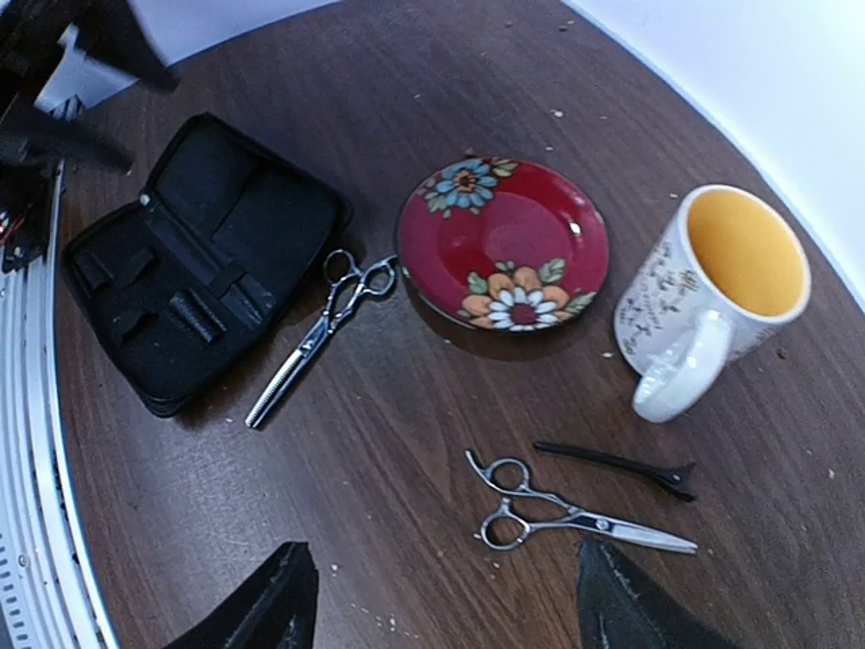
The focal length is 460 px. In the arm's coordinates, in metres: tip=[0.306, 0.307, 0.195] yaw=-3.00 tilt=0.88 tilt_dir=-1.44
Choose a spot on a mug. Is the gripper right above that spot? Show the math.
Mug: pixel (725, 277)
Spot straight below the gripper: (442, 549)
Offset right in the picture: about 0.180 m
Offset up in the picture: about 0.144 m
Picture right, in the arm's axes = (cos(yaw), sin(yaw)) = (cos(-3.00), sin(-3.00)) = (-0.990, -0.141)
Picture up, in the arm's axes = (-sin(yaw), cos(yaw)) = (0.141, -0.990)
Move = offset right * picture right + offset up * picture up = 0.180 * (-0.990, -0.141) + 0.144 * (0.141, -0.990) = (-0.158, -0.168) m
Target = tip + move = (0.306, 0.307) + (-0.158, -0.168) = (0.148, 0.139) m
Distance to move = sqrt((-0.158)^2 + (-0.168)^2) = 0.231 m
Lined up (within 0.02 m)? 0.231 >= 0.02, so no
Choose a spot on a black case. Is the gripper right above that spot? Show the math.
Black case: pixel (191, 271)
Spot straight below the gripper: (442, 549)
Offset right in the picture: about -0.199 m
Offset up in the picture: about 0.196 m
Picture right, in the arm's axes = (cos(yaw), sin(yaw)) = (cos(-3.00), sin(-3.00)) = (-0.990, -0.141)
Picture up, in the arm's axes = (-sin(yaw), cos(yaw)) = (0.141, -0.990)
Move = offset right * picture right + offset up * picture up = -0.199 * (-0.990, -0.141) + 0.196 * (0.141, -0.990) = (0.225, -0.166) m
Target = tip + move = (0.306, 0.307) + (0.225, -0.166) = (0.531, 0.141) m
Distance to move = sqrt(0.225^2 + (-0.166)^2) = 0.280 m
Lined up (within 0.02 m)? 0.280 >= 0.02, so no
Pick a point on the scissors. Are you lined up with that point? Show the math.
Scissors: pixel (577, 519)
Spot straight below the gripper: (442, 549)
Offset right in the picture: about 0.085 m
Offset up in the picture: about 0.014 m
Picture right, in the arm's axes = (cos(yaw), sin(yaw)) = (cos(-3.00), sin(-3.00)) = (-0.990, -0.141)
Picture up, in the arm's axes = (-sin(yaw), cos(yaw)) = (0.141, -0.990)
Move = offset right * picture right + offset up * picture up = 0.085 * (-0.990, -0.141) + 0.014 * (0.141, -0.990) = (-0.082, -0.026) m
Target = tip + move = (0.306, 0.307) + (-0.082, -0.026) = (0.224, 0.281) m
Distance to move = sqrt((-0.082)^2 + (-0.026)^2) = 0.086 m
Lined up (within 0.02 m)? 0.086 >= 0.02, so no
